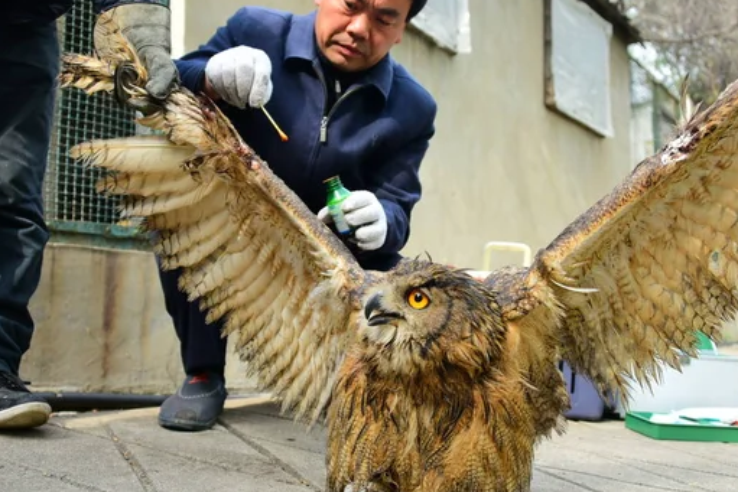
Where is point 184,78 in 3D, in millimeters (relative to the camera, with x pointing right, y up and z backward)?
(-731, 663, -3147)

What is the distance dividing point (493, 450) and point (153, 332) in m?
2.56

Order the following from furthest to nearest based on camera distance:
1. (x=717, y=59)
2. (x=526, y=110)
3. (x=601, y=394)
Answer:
(x=717, y=59) → (x=526, y=110) → (x=601, y=394)

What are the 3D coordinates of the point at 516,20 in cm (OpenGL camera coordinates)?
(156, 238, -834)

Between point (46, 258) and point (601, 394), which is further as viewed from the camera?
point (46, 258)

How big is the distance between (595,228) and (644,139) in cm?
1122

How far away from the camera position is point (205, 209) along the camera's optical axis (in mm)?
2883

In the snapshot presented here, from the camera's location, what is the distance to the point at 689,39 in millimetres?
15371

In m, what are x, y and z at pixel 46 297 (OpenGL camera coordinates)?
(-1.58, -0.26, -3.93)

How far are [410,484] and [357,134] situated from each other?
1587 mm

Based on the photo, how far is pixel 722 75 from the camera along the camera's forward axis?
1605cm

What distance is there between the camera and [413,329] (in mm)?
2356

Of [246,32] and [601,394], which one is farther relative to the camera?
[246,32]

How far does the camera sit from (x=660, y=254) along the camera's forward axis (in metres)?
2.61

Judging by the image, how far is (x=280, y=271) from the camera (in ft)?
9.60

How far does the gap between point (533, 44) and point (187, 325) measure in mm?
6327

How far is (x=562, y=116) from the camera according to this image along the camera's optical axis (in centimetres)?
921

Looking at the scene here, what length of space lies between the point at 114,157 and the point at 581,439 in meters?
2.51

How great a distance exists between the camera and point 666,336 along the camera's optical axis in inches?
105

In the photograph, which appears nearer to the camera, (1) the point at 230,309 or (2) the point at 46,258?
(1) the point at 230,309

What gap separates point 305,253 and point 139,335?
74.2 inches

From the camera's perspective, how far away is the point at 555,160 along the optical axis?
29.7 feet

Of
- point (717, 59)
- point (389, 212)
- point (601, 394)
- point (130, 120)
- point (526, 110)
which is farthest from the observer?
point (717, 59)
